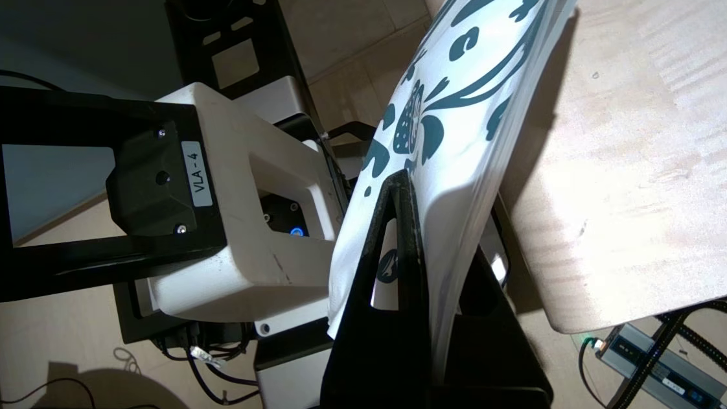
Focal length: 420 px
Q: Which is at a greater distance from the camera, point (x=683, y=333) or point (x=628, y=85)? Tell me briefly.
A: Point (x=683, y=333) is more distant.
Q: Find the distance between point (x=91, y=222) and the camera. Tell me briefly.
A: Looks like 1583 millimeters.
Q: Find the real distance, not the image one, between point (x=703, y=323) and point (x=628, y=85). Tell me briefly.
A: Somewhere around 851 millimeters.
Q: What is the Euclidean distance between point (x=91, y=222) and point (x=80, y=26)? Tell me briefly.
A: My estimate is 934 millimeters.
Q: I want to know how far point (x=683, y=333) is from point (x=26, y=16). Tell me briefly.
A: Straight line: 1471 millimeters.
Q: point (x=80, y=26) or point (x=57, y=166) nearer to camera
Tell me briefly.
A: Going with point (x=80, y=26).
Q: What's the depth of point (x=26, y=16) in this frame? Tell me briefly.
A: About 805 millimeters from the camera.
